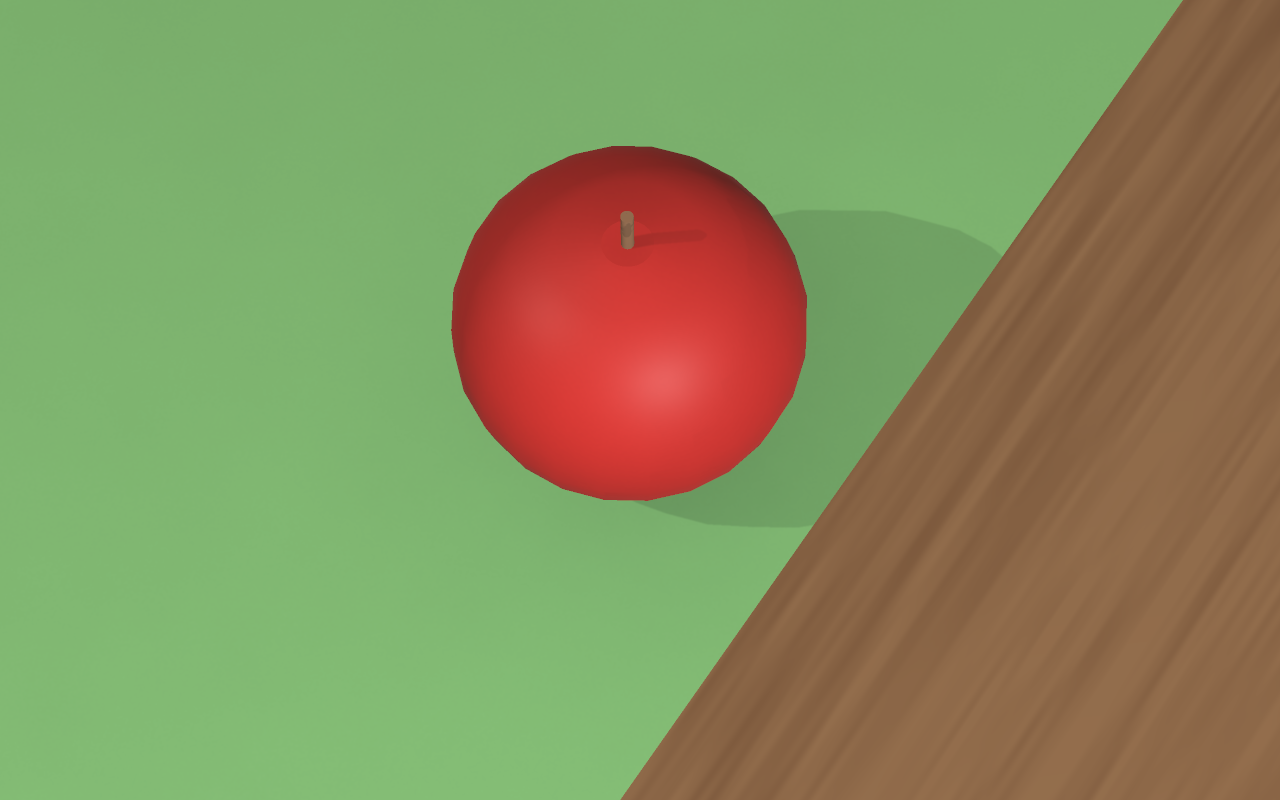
- If you stretched a string from the spot at pixel (1049, 430) straight to the spot at pixel (635, 384), how long would it be in mm?
- 276 mm
- At what distance from the camera does the spot at pixel (1220, 481) appear in mm?
- 400 mm
- In this picture, how far from the camera is the spot at pixel (1218, 375) in mm?
- 405 mm
- Does the spot at pixel (1164, 2) appear closer to the camera than the spot at pixel (1049, 430) in this picture?
- no
